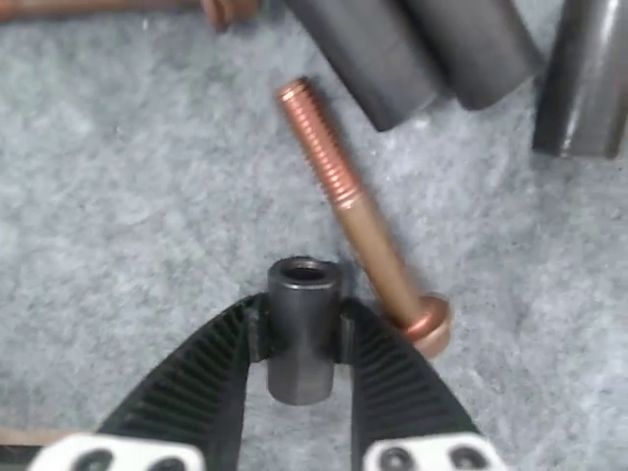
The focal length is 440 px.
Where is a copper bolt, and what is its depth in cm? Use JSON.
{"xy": [359, 210], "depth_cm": 10.3}
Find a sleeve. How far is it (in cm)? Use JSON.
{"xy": [303, 333], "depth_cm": 10.5}
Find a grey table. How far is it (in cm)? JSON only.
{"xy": [118, 177], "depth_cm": 10.5}
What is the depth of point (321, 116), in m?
0.10
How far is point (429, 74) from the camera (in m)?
0.09
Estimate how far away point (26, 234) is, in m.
0.11
